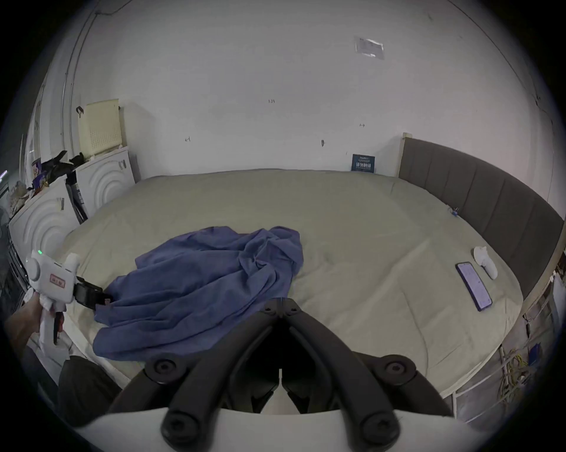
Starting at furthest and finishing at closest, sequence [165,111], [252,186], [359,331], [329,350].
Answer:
[165,111]
[252,186]
[359,331]
[329,350]

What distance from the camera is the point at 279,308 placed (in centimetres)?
9.3

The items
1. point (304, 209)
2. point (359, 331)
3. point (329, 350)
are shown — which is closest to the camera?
point (329, 350)

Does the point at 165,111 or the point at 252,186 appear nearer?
the point at 252,186

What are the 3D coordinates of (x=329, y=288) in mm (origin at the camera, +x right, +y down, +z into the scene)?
(85, 115, 290)

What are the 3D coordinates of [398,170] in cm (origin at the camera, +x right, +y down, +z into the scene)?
(85.7, -41.7, 100.8)

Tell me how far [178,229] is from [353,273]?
482 millimetres

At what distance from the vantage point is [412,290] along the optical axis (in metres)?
0.263

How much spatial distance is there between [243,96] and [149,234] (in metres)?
0.997

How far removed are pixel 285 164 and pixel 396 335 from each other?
110.5 cm

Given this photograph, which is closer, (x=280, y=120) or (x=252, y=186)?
(x=252, y=186)

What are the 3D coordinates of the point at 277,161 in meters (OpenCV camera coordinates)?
(-0.038, -0.448, 1.093)

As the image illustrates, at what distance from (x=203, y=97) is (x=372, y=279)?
1.358 metres

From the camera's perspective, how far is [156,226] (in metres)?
0.457

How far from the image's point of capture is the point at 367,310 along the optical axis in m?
0.246

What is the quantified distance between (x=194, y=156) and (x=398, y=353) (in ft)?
4.741

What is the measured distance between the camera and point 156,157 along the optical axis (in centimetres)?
107.7

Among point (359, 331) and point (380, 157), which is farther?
point (380, 157)

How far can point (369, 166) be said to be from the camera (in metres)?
1.064

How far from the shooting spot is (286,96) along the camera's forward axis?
2.825ft

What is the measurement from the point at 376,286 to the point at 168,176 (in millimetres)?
1430

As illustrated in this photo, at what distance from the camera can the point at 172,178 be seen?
1.003 m

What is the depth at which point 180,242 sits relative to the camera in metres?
0.349
